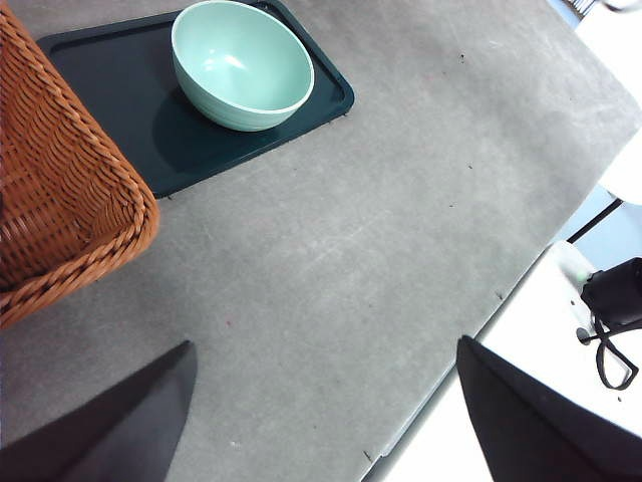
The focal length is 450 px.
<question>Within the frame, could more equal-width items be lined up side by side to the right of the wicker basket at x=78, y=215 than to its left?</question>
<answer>yes</answer>
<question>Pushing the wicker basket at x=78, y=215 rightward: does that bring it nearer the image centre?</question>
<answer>yes</answer>
